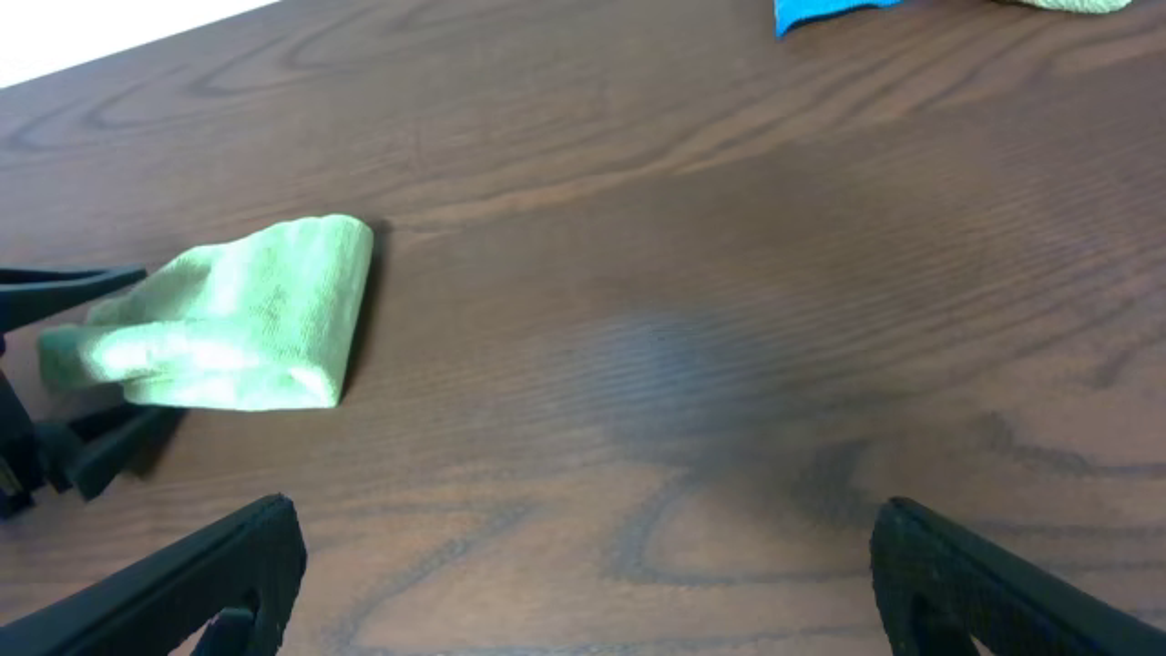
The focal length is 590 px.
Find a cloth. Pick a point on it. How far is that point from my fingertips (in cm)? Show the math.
Where the fingertips would meet: pixel (576, 542), depth ≈ 9.5 cm
Cloth: pixel (225, 336), depth ≈ 31.4 cm
Forward = object depth - fingertip depth = 31.4 - 9.5 = 21.9 cm
Right of the fingertips ≈ -18.8 cm
Down from the fingertips ≈ -2.9 cm
Distance = √(forward² + right² + down²) = √(21.9² + (-18.8)² + (-2.9)²) = 29.0 cm
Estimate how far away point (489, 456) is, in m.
0.299
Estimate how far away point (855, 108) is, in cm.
35.4
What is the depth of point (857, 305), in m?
0.295
